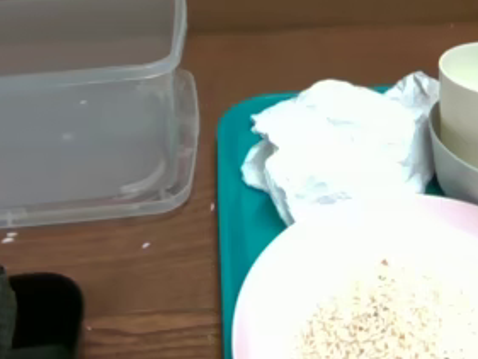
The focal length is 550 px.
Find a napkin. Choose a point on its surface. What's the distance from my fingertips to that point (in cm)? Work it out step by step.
Where the fingertips would meet: pixel (276, 293), depth ~ 9.5 cm
Napkin: pixel (341, 150), depth ~ 36.0 cm
Forward = object depth - fingertip depth = 36.0 - 9.5 = 26.5 cm
Right of the fingertips ~ 3.9 cm
Down from the fingertips ~ 0.0 cm
Distance = sqrt(forward**2 + right**2 + down**2) = sqrt(26.5**2 + 3.9**2 + 0.0**2) = 26.8 cm
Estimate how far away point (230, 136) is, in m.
0.43
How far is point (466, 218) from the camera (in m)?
0.32
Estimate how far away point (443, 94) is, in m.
0.34
